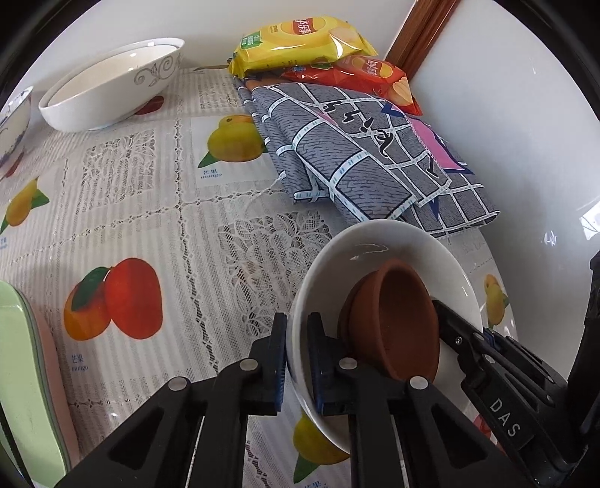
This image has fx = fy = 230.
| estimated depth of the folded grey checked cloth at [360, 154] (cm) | 13 |
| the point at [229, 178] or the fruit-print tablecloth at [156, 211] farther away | point at [229, 178] |
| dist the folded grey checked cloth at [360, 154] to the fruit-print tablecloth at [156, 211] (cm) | 15 |
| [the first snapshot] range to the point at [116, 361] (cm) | 10 |
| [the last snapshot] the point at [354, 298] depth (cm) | 11 |
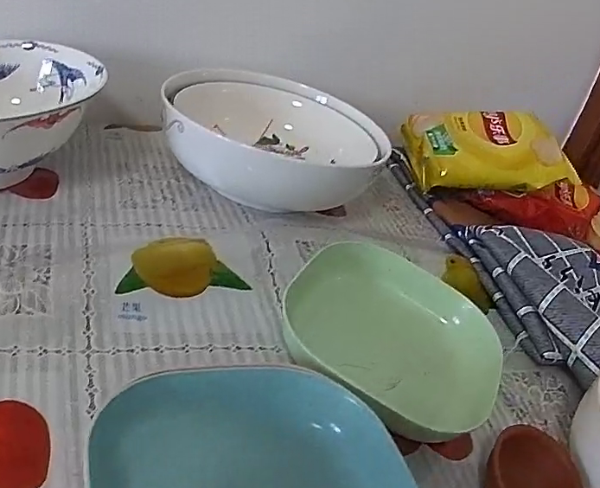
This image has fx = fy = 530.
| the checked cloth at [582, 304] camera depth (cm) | 38 |
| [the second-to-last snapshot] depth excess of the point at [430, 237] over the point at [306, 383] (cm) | 4 |
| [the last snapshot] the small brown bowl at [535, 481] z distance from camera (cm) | 28 |
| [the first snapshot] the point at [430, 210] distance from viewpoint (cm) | 20 |
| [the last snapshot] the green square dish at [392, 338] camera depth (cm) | 35 |
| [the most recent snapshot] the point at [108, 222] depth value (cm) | 36 |
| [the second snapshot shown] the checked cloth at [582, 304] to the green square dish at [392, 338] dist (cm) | 17 |
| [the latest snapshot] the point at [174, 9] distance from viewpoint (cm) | 47 |
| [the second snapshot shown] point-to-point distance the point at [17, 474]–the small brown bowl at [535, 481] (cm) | 29 |
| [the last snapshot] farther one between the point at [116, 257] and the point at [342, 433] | point at [116, 257] |
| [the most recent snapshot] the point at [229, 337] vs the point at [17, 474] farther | point at [229, 337] |
